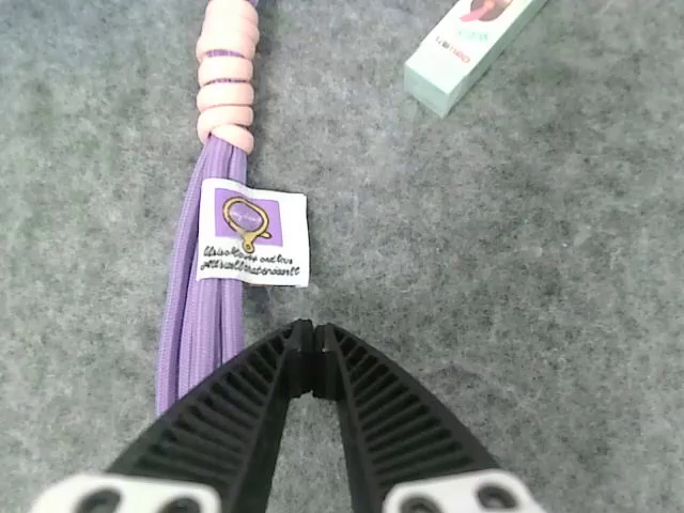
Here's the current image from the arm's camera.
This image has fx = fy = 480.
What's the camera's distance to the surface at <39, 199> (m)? 0.15 m
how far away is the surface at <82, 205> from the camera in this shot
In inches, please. 6 in
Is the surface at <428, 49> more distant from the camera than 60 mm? Yes
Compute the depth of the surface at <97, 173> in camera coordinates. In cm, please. 15 cm
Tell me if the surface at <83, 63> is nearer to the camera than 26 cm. Yes
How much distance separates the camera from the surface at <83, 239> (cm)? 14 cm
